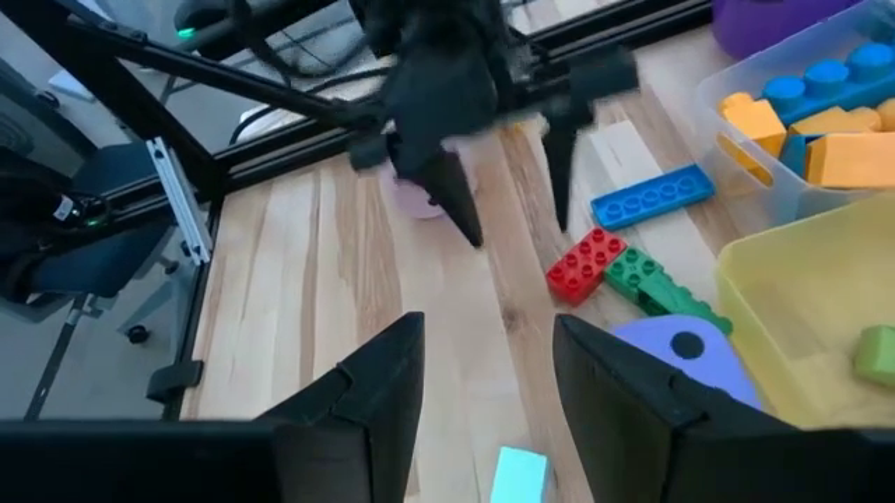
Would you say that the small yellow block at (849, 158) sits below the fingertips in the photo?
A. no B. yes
A.
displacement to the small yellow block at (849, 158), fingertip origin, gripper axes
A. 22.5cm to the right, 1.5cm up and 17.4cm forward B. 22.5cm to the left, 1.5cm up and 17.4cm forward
A.
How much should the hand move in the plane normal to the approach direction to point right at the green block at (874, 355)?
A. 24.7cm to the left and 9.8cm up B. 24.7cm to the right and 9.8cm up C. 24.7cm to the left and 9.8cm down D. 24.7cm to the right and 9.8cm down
D.
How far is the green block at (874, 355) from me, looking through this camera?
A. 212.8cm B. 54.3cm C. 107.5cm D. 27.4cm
D.
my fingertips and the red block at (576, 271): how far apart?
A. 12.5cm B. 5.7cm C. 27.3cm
C.
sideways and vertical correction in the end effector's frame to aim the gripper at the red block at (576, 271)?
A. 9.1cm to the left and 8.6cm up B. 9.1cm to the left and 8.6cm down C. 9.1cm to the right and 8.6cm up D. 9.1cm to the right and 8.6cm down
D.
